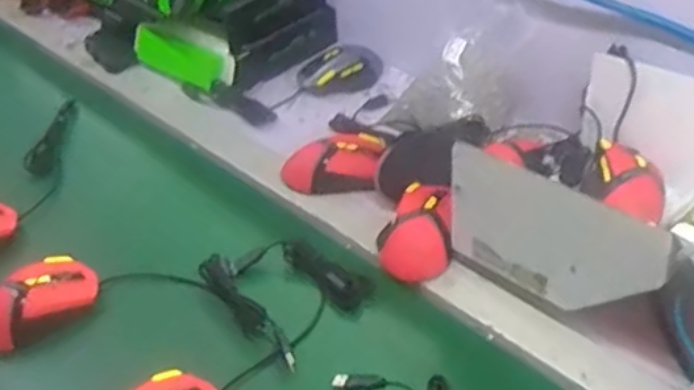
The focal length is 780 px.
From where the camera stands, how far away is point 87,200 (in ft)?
3.051

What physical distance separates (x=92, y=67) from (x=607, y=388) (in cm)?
90.9

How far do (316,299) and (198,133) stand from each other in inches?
14.19

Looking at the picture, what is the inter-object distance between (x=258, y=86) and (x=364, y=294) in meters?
0.413

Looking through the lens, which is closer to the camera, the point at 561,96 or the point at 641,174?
the point at 641,174

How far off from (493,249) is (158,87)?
0.587m

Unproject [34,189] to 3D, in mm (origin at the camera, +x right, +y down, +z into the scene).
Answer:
(-388, -7, 959)

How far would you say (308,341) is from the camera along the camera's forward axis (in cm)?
71.4

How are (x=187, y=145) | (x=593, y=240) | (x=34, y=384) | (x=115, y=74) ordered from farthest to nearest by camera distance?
(x=115, y=74), (x=187, y=145), (x=34, y=384), (x=593, y=240)

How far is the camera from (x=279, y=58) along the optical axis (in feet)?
3.537

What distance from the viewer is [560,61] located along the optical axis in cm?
86.3

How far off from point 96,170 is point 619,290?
649mm

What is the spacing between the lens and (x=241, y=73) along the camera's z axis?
3.407 ft

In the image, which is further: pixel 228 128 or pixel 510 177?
pixel 228 128

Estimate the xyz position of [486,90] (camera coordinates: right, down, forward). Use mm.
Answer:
(159, -120, 900)

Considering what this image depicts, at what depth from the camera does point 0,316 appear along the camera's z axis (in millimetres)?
734

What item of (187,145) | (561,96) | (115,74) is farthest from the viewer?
(115,74)

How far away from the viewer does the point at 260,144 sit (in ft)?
3.181

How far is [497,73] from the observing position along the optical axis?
90.2cm

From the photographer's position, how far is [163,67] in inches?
43.21

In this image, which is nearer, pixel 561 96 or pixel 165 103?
pixel 561 96

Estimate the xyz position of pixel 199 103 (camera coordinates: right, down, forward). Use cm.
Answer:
(-19.8, -12.3, 104.2)

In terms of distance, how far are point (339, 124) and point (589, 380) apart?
439 mm
